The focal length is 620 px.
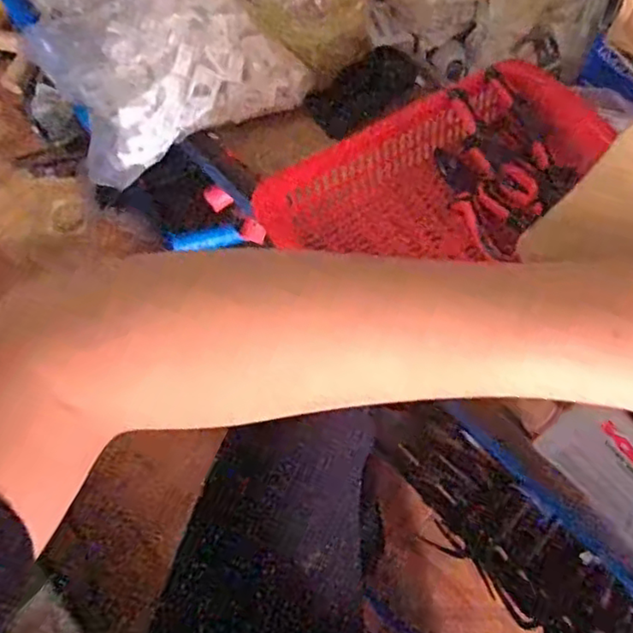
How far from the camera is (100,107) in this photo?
0.607 m

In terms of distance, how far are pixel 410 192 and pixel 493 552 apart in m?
0.604

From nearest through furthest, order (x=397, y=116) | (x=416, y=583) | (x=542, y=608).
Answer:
(x=397, y=116)
(x=542, y=608)
(x=416, y=583)

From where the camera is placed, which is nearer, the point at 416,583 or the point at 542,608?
the point at 542,608

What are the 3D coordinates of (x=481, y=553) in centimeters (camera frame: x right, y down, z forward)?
(24.6, 34.5, 92.0)

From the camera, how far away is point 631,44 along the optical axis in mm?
435

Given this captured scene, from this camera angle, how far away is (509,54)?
526 millimetres

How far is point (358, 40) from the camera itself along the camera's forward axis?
22.77 inches

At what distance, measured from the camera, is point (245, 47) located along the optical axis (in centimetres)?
54.5

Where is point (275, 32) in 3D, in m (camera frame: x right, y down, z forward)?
(-0.037, -0.267, 0.576)

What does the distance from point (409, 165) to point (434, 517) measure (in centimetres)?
56.0

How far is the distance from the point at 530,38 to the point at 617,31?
0.098 metres

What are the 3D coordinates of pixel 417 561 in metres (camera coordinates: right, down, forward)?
(0.175, 0.409, 1.062)

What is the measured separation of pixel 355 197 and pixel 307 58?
0.150 meters

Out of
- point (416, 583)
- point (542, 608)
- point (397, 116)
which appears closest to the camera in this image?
point (397, 116)

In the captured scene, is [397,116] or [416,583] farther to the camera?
[416,583]

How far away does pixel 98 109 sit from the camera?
0.608 meters

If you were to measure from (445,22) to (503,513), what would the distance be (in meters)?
0.687

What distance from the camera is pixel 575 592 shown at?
87.0 centimetres

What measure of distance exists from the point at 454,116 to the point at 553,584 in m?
0.693

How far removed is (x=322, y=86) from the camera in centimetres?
59.9

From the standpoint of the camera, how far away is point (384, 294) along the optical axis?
0.311 metres

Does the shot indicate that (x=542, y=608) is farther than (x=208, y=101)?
Yes
